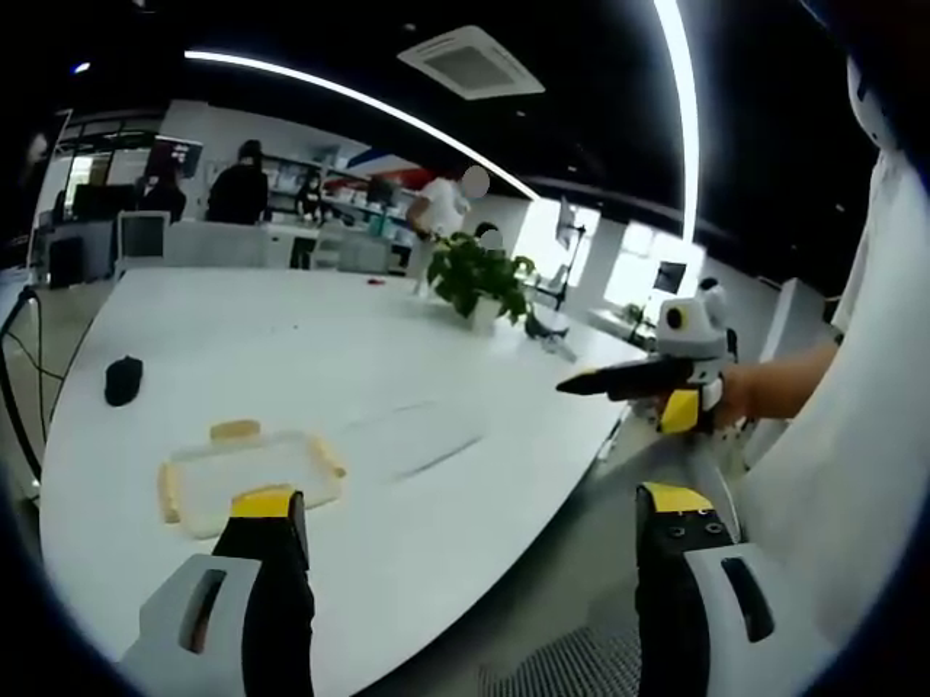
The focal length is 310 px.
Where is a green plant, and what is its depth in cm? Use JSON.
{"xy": [470, 272], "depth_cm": 89.4}
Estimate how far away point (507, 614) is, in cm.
19.0
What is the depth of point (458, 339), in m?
0.849
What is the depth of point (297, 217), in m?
3.944
